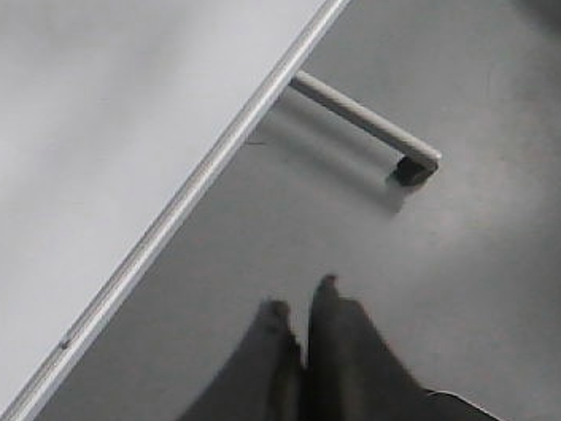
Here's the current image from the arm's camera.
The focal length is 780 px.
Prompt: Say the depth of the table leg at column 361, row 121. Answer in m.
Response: 1.27

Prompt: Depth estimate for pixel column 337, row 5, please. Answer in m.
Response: 0.50

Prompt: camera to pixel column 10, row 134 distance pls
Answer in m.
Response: 0.35

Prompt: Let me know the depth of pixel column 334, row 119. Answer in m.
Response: 1.36

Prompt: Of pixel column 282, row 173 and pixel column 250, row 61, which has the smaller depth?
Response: pixel column 250, row 61

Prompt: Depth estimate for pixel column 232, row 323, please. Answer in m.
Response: 1.17

